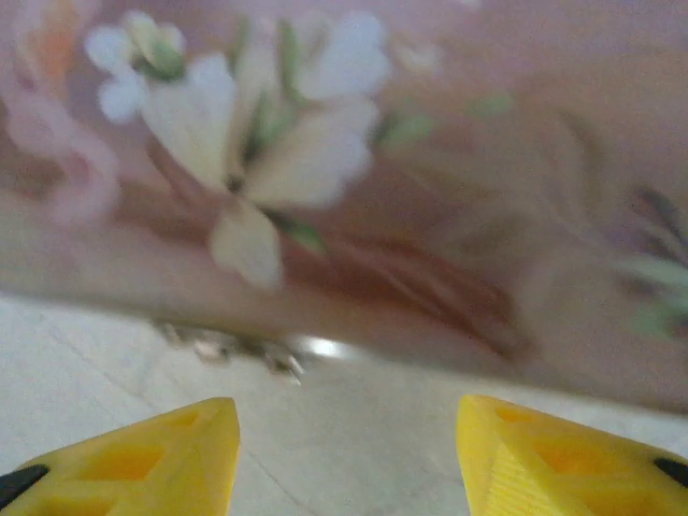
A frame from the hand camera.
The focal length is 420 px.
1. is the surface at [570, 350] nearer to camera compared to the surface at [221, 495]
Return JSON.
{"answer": false}
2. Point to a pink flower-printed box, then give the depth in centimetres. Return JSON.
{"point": [430, 215], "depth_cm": 12.6}
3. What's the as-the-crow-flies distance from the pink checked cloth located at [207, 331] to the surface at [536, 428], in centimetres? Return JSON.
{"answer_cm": null}
